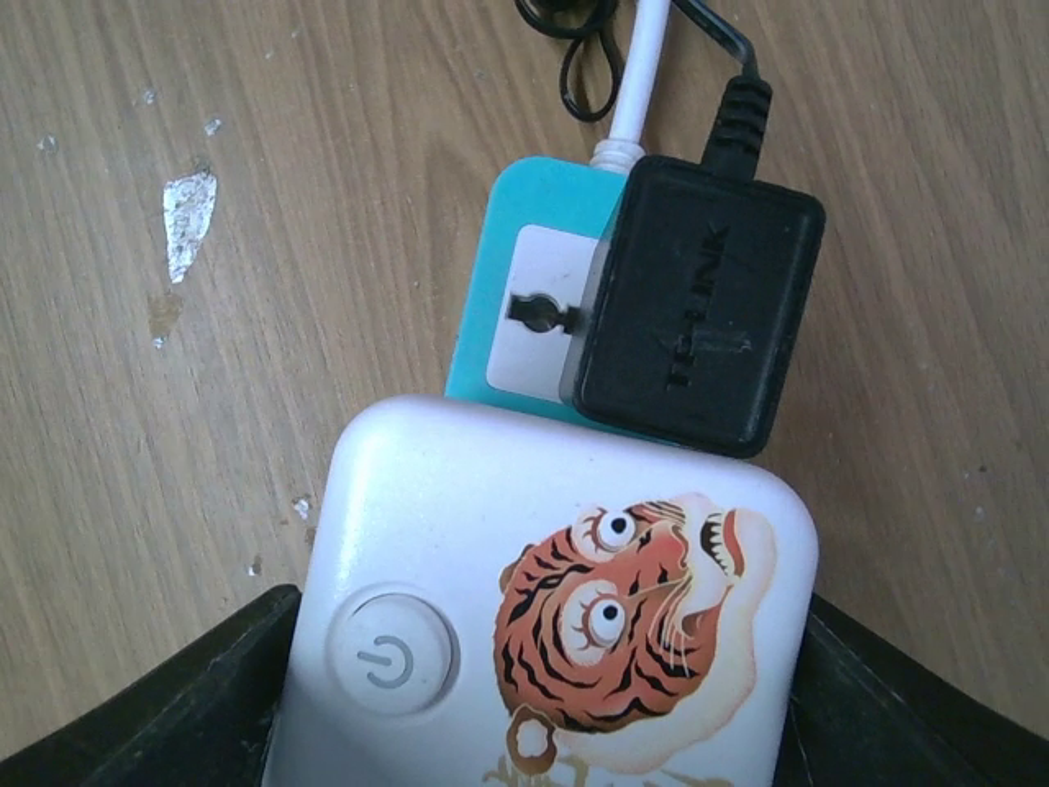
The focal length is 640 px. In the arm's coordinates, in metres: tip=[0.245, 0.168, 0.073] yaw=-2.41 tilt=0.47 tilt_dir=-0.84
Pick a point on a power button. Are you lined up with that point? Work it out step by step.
Power button: pixel (390, 651)
Spot straight below the gripper: (530, 616)
Gap right in the picture ≈ -0.016 m
Gap up in the picture ≈ 0.003 m
Picture right, in the arm's axes = (cos(yaw), sin(yaw)) = (cos(-2.41), sin(-2.41)) = (-0.744, -0.668)
Picture up, in the arm's axes = (-sin(yaw), cos(yaw)) = (0.668, -0.744)
Move = gap right × picture right + gap up × picture up = -0.016 × (-0.744, -0.668) + 0.003 × (0.668, -0.744) = (0.014, 0.008) m
Target = tip + move = (0.245, 0.168) + (0.014, 0.008) = (0.259, 0.176) m
Distance to move = √(0.014² + 0.008²) = 0.016 m
Lined up (within 0.02 m)? 0.016 < 0.02, so yes
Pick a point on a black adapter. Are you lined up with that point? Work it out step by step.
Black adapter: pixel (705, 261)
Spot straight below the gripper: (530, 616)
Gap right in the picture ≈ 0.023 m
Gap up in the picture ≈ 0.049 m
Picture right, in the arm's axes = (cos(yaw), sin(yaw)) = (cos(-2.41), sin(-2.41)) = (-0.744, -0.668)
Picture up, in the arm's axes = (-sin(yaw), cos(yaw)) = (0.668, -0.744)
Move = gap right × picture right + gap up × picture up = 0.023 × (-0.744, -0.668) + 0.049 × (0.668, -0.744) = (0.016, -0.052) m
Target = tip + move = (0.245, 0.168) + (0.016, -0.052) = (0.261, 0.116) m
Distance to move = √(0.016² + (-0.052)²) = 0.054 m
Lined up (within 0.02 m)? 0.054 ≥ 0.02, so no
